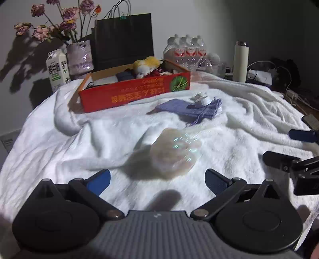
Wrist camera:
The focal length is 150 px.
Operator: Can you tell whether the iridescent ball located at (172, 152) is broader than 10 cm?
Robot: Nope.
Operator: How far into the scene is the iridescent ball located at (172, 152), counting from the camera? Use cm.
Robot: In camera coordinates, the iridescent ball located at (172, 152) has a depth of 17.1 cm.
